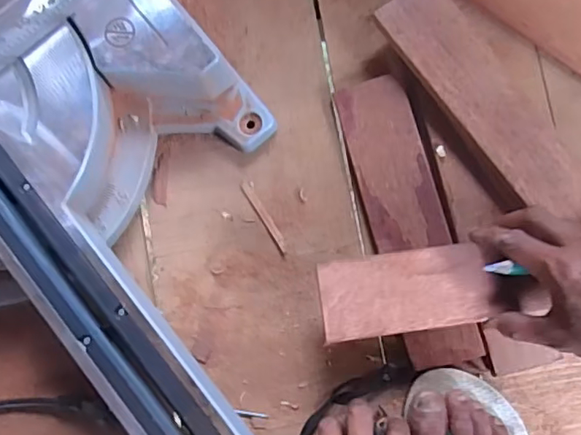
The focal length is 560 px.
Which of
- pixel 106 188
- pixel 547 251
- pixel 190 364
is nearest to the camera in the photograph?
pixel 547 251

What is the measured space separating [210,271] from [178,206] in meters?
0.069

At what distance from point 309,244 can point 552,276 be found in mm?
209

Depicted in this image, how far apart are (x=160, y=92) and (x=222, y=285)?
181 mm

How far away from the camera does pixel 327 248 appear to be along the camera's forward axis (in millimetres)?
517

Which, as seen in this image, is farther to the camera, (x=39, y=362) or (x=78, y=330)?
(x=39, y=362)

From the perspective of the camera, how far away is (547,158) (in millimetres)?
481

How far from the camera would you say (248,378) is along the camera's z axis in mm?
504

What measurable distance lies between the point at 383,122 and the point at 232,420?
288 millimetres

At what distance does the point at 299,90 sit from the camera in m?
0.533

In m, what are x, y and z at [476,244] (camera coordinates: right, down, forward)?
(0.153, 0.022, 0.457)

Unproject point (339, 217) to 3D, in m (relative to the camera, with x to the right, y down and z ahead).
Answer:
(0.046, 0.000, 0.519)

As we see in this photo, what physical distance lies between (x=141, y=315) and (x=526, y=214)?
1.023 ft

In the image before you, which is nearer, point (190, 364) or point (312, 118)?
point (190, 364)

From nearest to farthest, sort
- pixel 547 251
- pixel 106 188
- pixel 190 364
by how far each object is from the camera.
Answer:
pixel 547 251 → pixel 190 364 → pixel 106 188

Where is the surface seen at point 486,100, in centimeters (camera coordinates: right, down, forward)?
(17.1, -10.2, 48.4)

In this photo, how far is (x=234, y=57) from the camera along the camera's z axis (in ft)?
1.769

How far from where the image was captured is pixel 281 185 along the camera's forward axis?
0.523 meters

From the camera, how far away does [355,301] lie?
0.445 metres

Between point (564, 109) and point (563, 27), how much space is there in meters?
0.073

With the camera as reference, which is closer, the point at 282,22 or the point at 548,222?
the point at 548,222

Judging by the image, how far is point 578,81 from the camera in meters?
0.514

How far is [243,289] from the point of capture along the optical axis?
513 mm
